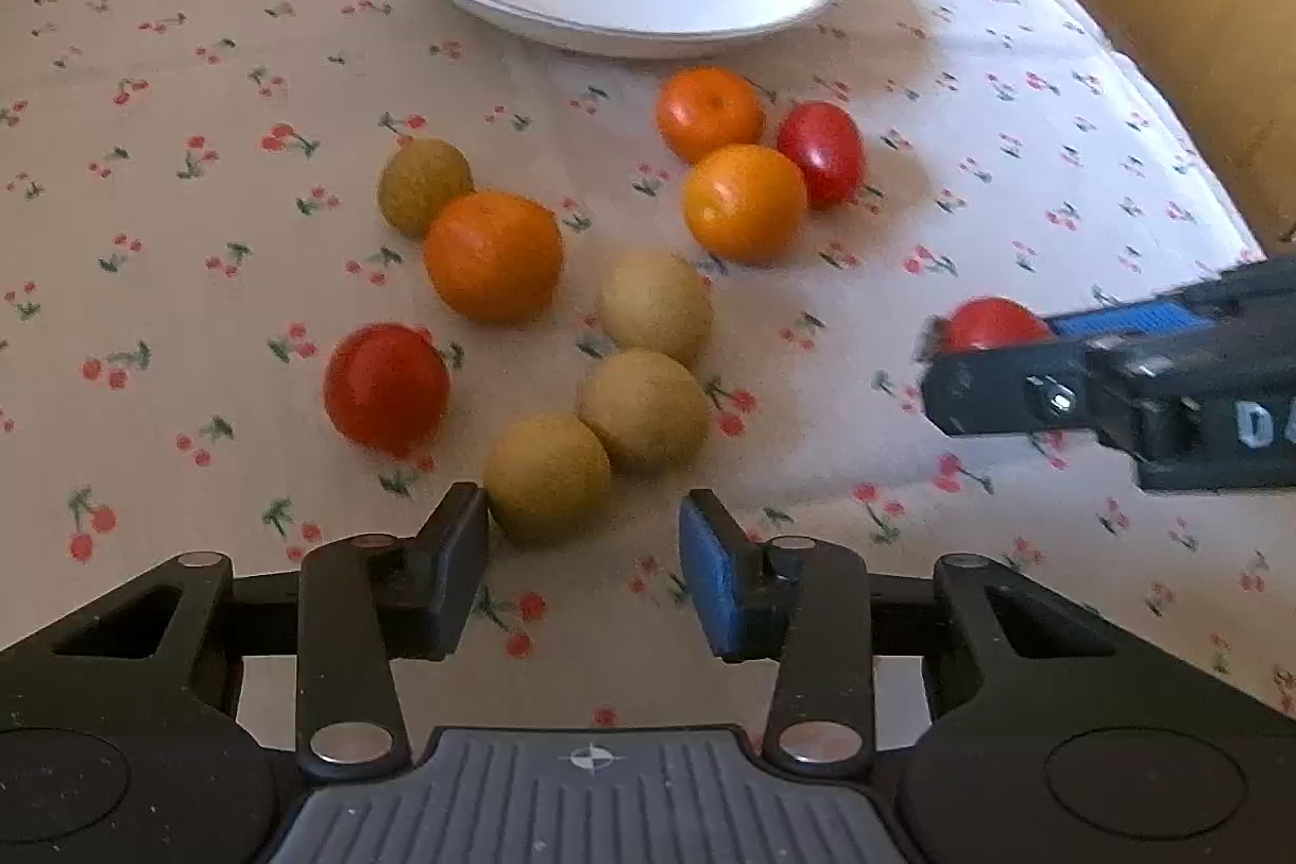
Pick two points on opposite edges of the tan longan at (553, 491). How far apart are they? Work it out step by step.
Actual span ≈ 2.7 cm
Edges: (527, 419), (569, 535)
Span in the image = √((569 − 527)² + (535 − 419)²) = 123 px
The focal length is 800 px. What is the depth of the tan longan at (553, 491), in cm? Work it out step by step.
Distance from the camera = focal length × actual span ÷ span in the image = 800 × 2.7 ÷ 123 = 17.6 cm
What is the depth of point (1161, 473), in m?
0.095
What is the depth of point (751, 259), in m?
0.221
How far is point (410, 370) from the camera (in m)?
0.171
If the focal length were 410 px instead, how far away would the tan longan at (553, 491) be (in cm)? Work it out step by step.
Distance from the camera = focal length × actual span ÷ span in the image = 410 × 2.7 ÷ 123 = 9.0 cm
